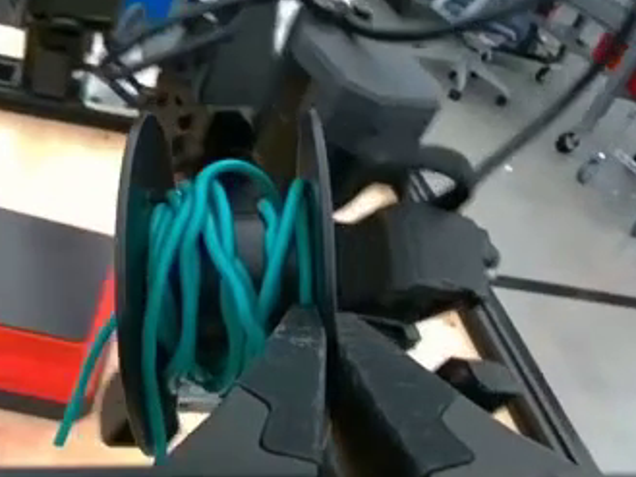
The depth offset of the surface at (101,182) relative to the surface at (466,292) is 273 mm.
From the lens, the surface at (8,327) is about 301 mm away.
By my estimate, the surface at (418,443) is 65 mm from the camera.
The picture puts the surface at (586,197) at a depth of 2958 mm.
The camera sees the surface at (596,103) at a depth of 3215 mm.
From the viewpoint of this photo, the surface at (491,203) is 2555 mm away.
